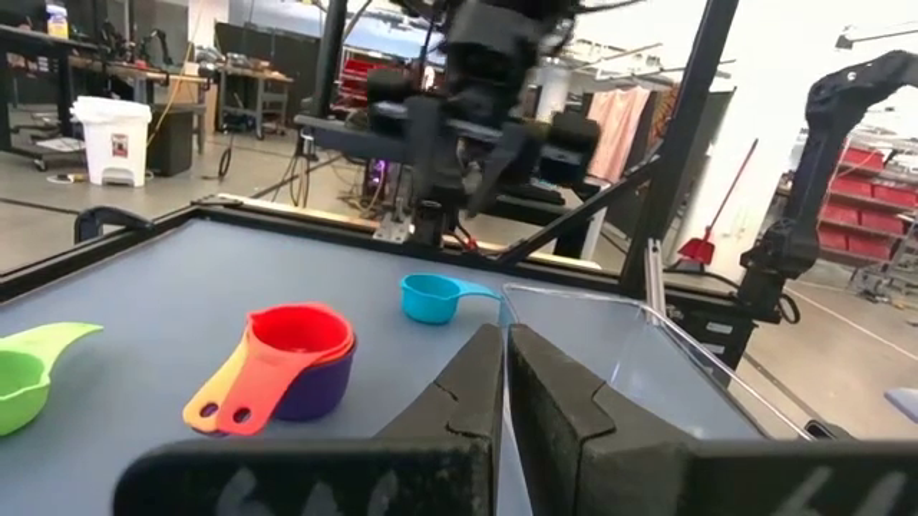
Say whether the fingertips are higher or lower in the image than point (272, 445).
In the image, the fingertips appear higher than point (272, 445).
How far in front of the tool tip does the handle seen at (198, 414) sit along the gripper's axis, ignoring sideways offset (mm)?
Close to 129 mm.
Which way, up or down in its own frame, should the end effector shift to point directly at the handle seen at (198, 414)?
In the end effector's frame, the vertical direction toward the handle seen at (198, 414) is down.
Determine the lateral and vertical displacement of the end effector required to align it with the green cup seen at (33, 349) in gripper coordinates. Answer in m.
The gripper should go 0.307 m to the left and 0.109 m down.
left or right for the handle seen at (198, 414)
Left, as far as I can tell.
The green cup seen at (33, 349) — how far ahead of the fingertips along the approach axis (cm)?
Roughly 18.0 cm.
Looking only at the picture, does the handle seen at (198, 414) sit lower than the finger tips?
Yes.
